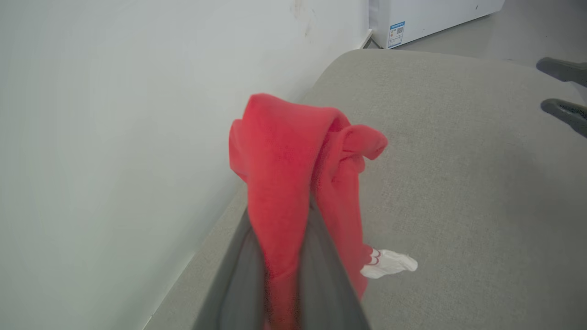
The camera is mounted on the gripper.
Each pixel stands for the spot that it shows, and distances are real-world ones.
Measure the straight-line distance from point (193, 23) to point (394, 160). Roughly 17.5 inches in a straight line.
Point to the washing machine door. The camera can't see the washing machine door from here.
